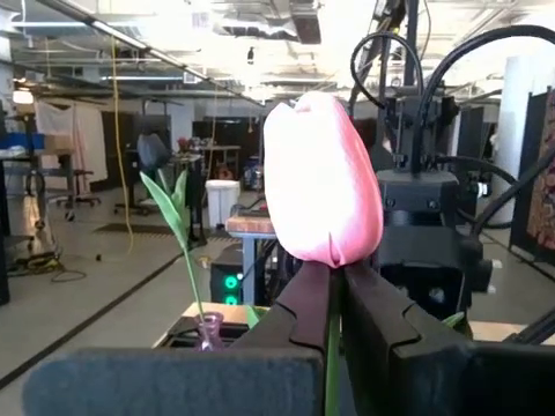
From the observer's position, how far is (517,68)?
4.000 meters

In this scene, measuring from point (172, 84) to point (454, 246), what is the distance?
226.04 inches

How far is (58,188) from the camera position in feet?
17.667

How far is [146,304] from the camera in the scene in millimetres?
2785

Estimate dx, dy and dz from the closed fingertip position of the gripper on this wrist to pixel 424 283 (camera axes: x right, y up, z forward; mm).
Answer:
(65, -22, 95)

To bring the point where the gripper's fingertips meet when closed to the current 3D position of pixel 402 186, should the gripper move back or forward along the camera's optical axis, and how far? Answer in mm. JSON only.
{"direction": "forward", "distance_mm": 136}

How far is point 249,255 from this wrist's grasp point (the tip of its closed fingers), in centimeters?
158.3

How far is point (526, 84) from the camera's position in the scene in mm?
3921

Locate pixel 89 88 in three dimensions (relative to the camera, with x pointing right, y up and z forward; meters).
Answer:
(-2.663, 1.702, 5.485)

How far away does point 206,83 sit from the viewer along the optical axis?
5394 mm

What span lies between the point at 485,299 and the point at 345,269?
3200 mm

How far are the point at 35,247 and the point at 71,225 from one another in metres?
1.209

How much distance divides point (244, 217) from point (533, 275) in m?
3.043

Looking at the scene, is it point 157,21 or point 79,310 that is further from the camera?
point 157,21

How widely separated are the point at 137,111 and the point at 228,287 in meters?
4.193

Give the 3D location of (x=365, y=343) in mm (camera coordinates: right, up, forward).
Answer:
(17, -26, 70)

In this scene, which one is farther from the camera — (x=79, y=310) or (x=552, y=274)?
(x=552, y=274)

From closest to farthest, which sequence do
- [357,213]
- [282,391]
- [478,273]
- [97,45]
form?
[282,391] → [357,213] → [478,273] → [97,45]

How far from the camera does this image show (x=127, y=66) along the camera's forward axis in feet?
17.728

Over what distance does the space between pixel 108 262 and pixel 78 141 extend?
8.579 feet

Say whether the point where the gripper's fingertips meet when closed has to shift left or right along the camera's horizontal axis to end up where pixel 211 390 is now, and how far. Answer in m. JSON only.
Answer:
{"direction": "left", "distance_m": 0.023}

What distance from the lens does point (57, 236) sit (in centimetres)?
450.6

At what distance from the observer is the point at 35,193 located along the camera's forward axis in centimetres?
442.2

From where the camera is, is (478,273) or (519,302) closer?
(478,273)

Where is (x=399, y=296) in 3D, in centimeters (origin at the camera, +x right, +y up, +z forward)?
(2.5, -1.8, 7.6)

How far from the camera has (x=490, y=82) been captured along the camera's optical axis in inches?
182.31

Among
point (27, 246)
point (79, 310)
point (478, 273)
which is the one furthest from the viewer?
point (27, 246)
